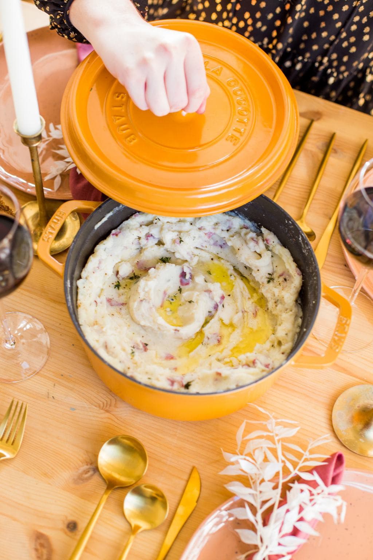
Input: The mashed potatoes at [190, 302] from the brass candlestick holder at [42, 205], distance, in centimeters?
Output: Roughly 18.8 centimeters.
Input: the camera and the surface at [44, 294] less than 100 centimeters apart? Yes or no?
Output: yes
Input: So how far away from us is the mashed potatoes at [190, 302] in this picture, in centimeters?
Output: Around 77.2 centimeters.
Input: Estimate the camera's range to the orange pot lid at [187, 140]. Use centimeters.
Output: That's 70.5 centimeters.
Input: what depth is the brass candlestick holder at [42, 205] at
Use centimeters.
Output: The depth is 78.6 centimeters.
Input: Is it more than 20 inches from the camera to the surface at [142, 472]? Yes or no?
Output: yes
